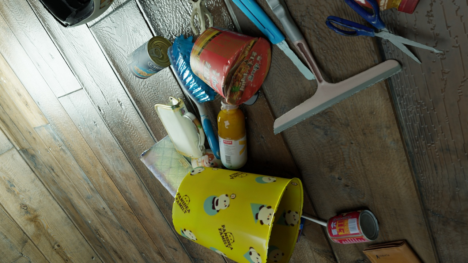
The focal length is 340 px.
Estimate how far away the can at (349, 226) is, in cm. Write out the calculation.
Edge pixels: (326, 231), (378, 224)
True size across the line of sight ≈ 11.6 cm
Apparent size = √((378 − 326)² + (231 − 224)²) = 52 px
Distance from the camera = focal length × true size ÷ apparent size = 340 × 11.6 ÷ 52 = 75.8 cm
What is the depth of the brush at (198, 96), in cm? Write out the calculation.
Edge pixels: (171, 46), (220, 159)
True size across the line of sight ≈ 29.6 cm
Apparent size = √((220 − 171)² + (159 − 46)²) = 123 px
Distance from the camera = focal length × true size ÷ apparent size = 340 × 29.6 ÷ 123 = 81.8 cm
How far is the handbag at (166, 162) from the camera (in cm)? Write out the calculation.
Edge pixels: (141, 154), (176, 193)
True size across the line of sight ≈ 15.4 cm
Apparent size = √((176 − 141)² + (193 − 154)²) = 52 px
Distance from the camera = focal length × true size ÷ apparent size = 340 × 15.4 ÷ 52 = 100.7 cm
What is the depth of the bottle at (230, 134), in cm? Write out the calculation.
Edge pixels: (224, 98), (228, 168)
True size across the line of sight ≈ 16.8 cm
Apparent size = √((228 − 224)² + (168 − 98)²) = 70 px
Distance from the camera = focal length × true size ÷ apparent size = 340 × 16.8 ÷ 70 = 81.6 cm
